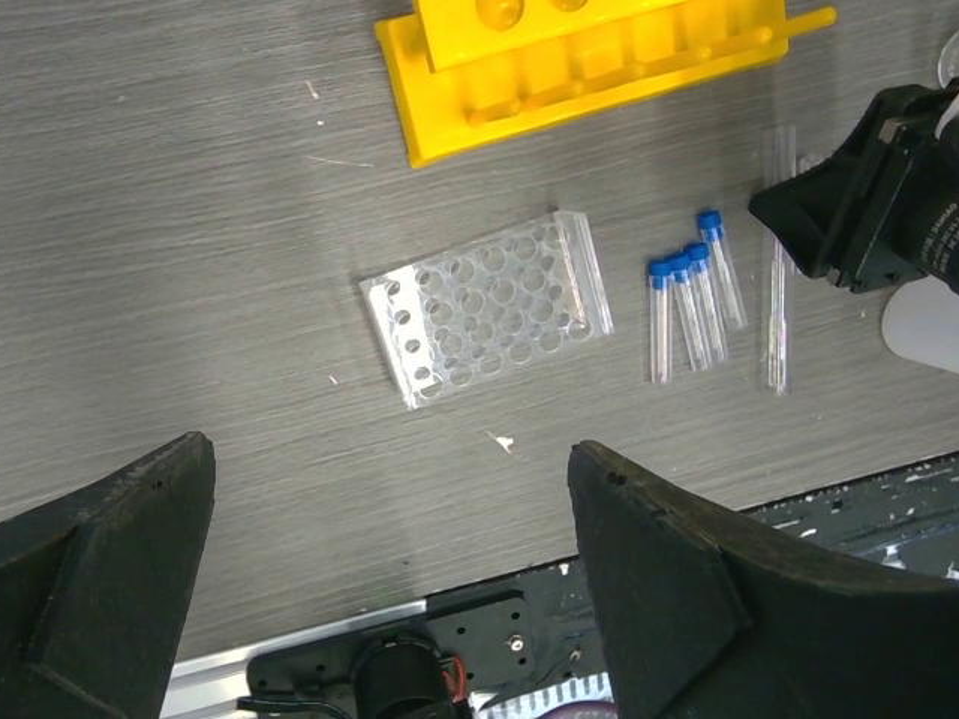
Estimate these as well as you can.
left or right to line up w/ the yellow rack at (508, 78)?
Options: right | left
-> right
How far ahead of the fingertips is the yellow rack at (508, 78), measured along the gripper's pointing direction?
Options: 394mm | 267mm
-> 267mm
